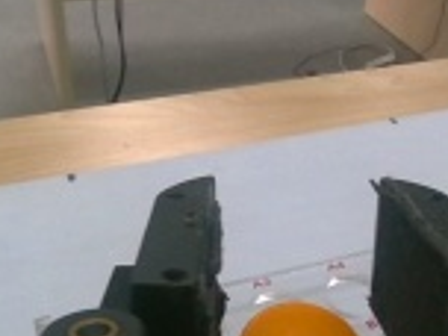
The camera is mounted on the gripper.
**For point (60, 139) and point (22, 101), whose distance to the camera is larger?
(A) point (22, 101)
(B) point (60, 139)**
A

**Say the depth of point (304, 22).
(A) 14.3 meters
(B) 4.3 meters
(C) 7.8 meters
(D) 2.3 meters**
D

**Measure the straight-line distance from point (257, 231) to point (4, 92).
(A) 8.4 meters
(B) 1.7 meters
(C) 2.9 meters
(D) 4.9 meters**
B

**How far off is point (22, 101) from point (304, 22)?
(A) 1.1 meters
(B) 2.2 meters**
A

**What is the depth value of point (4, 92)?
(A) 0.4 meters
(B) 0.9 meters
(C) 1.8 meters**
C

